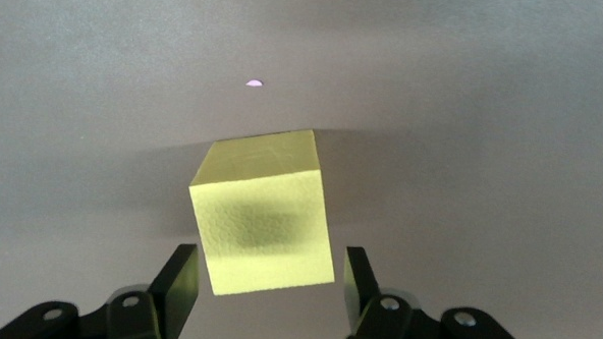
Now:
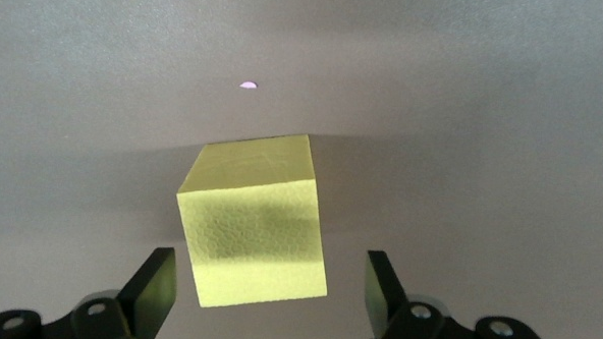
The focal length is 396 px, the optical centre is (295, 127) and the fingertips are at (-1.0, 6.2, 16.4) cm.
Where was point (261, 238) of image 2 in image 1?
[270, 227]
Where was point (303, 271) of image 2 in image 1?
[311, 258]
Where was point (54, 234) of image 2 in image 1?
[72, 232]
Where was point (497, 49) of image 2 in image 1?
[493, 42]
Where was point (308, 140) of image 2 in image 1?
[312, 135]
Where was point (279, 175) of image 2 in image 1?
[286, 167]
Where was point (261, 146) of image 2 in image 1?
[268, 141]
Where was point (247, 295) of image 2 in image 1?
[257, 283]
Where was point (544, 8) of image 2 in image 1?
[538, 1]
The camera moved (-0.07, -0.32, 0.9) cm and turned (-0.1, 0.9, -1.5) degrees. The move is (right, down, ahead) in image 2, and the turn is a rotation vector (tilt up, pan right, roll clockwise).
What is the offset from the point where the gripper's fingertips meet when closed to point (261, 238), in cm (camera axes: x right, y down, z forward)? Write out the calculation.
Same point in image 1: (270, 227)
Lens distortion: small
Without the rotation = (270, 227) rotated by (0.1, -0.9, 1.5) degrees = (261, 226)
Disparity in y = 226 - 238 = -12 px
Pixels from centre = 226 - 127 = 99 px
Depth = (focal length × move down - pixels from centre × move ahead) / disparity = (396 × (-0.32) - 99 × 0.9) / (-12) = (-126.72 - 89.1) / (-12) = -215.82 / (-12) = 18.0 cm
Right of the camera = (x - centre x) × depth / focal length = (261 - 295) × 18.0 / 396 = -1.5 cm
Down from the camera = (y - centre y) × depth / focal length = (238 - 127) × 18.0 / 396 = 5.0 cm
Offset = (right, down, depth) - fingertips = (-1.5, 5.0, 18.0) - (-1.0, 6.2, 16.4) = (-0.5, -1.2, 1.6) cm
Between the fingers? no
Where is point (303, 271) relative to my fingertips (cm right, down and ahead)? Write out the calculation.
Same point in image 1: (311, 258)
Lens distortion: small
Without the rotation = (311, 258) rotated by (0.1, -0.9, 1.5) degrees = (301, 257)
Disparity in y = 257 - 271 = -14 px
Pixels from centre = 257 - 127 = 130 px
Depth = (focal length × move down - pixels from centre × move ahead) / disparity = (396 × (-0.32) - 130 × 0.9) / (-14) = (-126.72 - 117) / (-14) = -243.72 / (-14) = 17.4 cm
Right of the camera = (x - centre x) × depth / focal length = (303 - 295) × 17.4 / 396 = 0.4 cm
Down from the camera = (y - centre y) × depth / focal length = (271 - 127) × 17.4 / 396 = 6.3 cm
Offset = (right, down, depth) - fingertips = (0.4, 6.3, 17.4) - (-1.0, 6.2, 16.4) = (1.4, 0.1, 1.0) cm
Between the fingers? maybe
